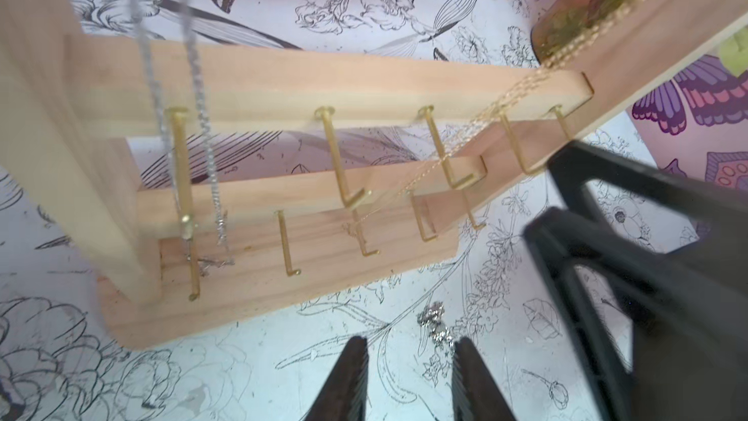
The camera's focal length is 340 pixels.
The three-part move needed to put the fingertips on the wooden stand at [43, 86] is nine centimetres to the left, seven centimetres up and two centimetres forward.
